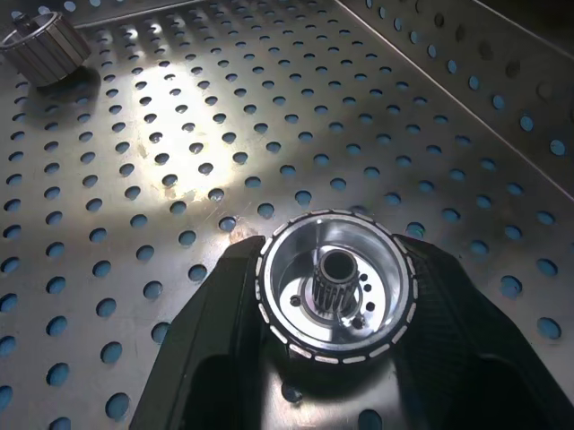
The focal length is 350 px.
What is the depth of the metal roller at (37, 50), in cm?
17.2
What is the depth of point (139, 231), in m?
0.123
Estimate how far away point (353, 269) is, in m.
0.082
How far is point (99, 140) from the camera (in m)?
0.153
